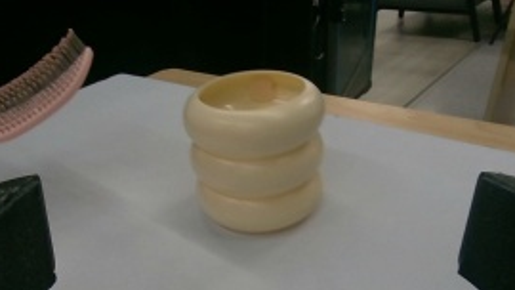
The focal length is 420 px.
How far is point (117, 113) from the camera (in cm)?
55.3
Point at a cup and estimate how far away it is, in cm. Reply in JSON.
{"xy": [256, 149], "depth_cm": 27.6}
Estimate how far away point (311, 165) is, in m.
0.30
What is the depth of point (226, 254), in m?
0.30
